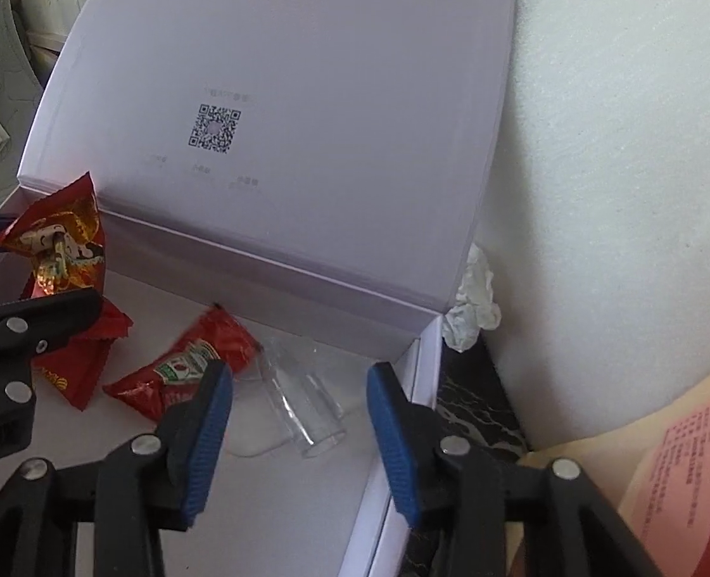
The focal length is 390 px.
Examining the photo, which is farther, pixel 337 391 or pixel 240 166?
pixel 337 391

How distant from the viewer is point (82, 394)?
5.64 inches

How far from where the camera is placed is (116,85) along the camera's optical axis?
0.14m

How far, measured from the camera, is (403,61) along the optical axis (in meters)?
0.14

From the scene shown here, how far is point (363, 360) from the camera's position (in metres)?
0.19

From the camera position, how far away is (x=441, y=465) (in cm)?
7.9

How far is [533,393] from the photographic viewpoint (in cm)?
18.0

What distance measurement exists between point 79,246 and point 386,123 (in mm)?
136

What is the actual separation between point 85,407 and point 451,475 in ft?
0.54

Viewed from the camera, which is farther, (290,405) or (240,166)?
(290,405)

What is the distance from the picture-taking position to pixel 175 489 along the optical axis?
0.07m

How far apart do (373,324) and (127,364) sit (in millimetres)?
119

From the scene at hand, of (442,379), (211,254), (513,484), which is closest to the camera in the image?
(513,484)

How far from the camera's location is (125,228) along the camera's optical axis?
0.15 metres

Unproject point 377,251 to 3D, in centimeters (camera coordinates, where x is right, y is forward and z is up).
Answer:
(0.9, 14.6, 1.4)

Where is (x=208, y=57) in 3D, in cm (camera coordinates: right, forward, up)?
(-6.0, 13.7, 9.9)

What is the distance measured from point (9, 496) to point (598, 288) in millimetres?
191

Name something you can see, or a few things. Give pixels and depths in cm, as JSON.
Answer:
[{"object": "small red ketchup sachet", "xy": [187, 362], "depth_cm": 16.2}, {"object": "pale lilac cardboard box", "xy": [426, 366], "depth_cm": 14.8}]
